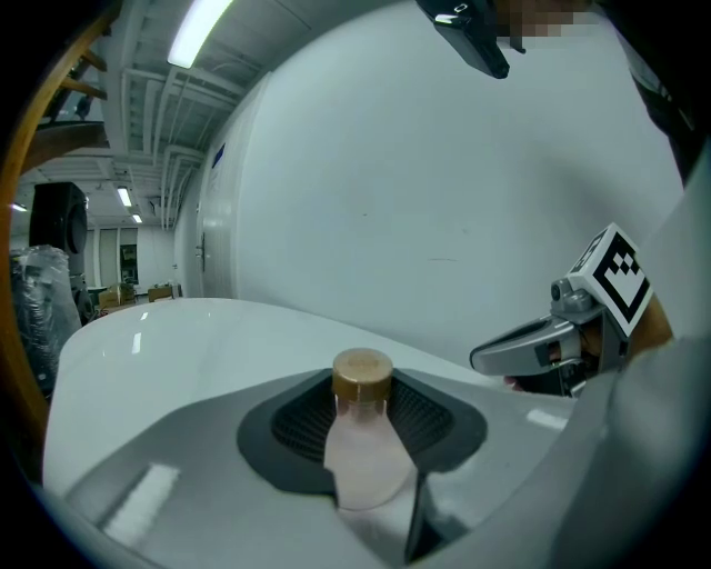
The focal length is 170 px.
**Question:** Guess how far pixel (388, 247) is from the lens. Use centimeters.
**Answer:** Approx. 31.6 centimetres

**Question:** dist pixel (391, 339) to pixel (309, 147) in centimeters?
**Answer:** Approx. 55.3 centimetres

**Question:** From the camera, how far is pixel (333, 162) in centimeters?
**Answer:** Approx. 35.5 centimetres

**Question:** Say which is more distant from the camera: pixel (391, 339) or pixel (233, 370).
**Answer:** Pixel (391, 339)

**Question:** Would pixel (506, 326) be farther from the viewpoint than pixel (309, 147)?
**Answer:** No

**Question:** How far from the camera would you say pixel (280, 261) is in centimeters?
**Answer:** Approx. 49.1 centimetres

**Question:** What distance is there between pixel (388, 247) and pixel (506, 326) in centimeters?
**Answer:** Approx. 25.4 centimetres

